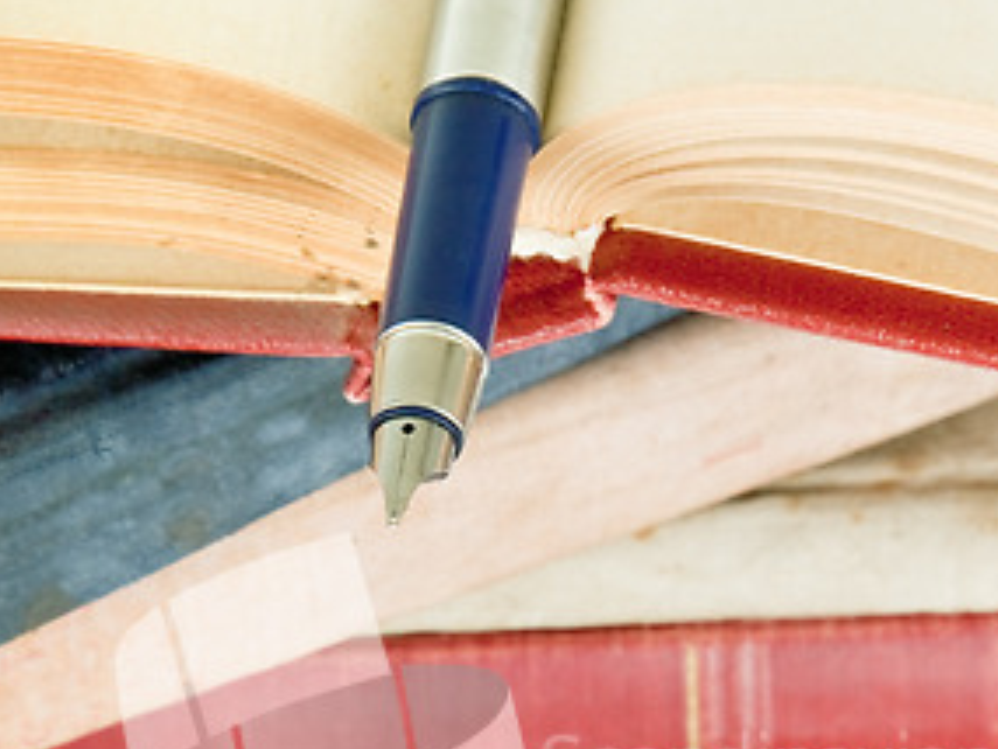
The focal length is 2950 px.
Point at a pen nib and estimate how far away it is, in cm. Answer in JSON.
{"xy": [411, 460], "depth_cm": 30.4}
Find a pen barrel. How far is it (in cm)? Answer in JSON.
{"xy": [460, 204], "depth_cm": 31.6}
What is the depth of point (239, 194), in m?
0.346
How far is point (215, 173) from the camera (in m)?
0.346
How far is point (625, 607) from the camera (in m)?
0.406
